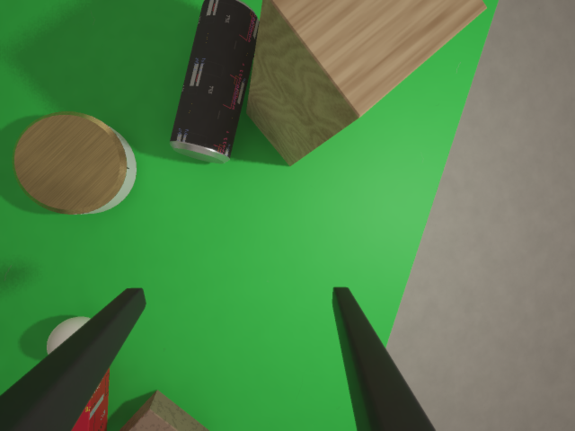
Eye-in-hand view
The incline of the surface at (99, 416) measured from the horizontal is 90°.
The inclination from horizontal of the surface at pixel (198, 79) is 27°.
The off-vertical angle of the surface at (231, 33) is 77°.
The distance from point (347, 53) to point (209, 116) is 14.0 centimeters.
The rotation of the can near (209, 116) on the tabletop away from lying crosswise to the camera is 77°.
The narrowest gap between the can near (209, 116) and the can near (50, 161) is 3.7 centimeters.
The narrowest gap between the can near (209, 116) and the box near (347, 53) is 0.4 centimeters.
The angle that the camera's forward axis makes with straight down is 11°.
